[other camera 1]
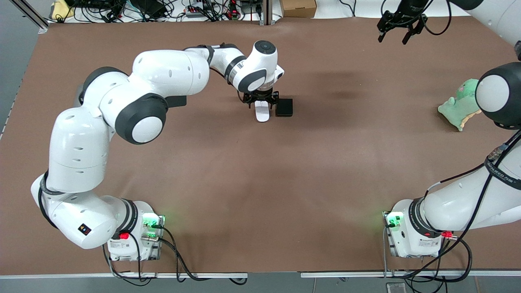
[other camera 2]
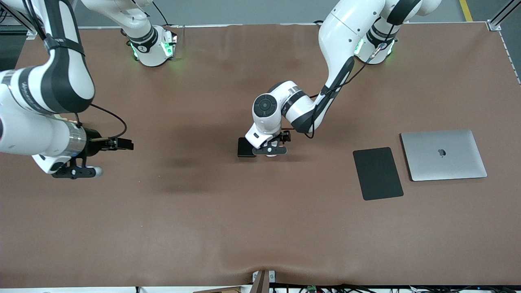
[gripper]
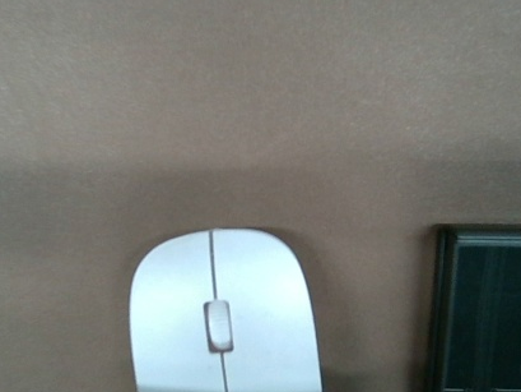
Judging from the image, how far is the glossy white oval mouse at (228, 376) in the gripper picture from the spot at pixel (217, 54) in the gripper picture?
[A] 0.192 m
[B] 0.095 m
[B]
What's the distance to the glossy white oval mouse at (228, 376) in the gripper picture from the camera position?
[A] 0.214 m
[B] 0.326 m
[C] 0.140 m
[C]
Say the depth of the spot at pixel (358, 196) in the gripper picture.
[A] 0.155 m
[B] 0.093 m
[A]
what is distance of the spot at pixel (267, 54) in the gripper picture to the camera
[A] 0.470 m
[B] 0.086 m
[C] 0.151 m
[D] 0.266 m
[C]
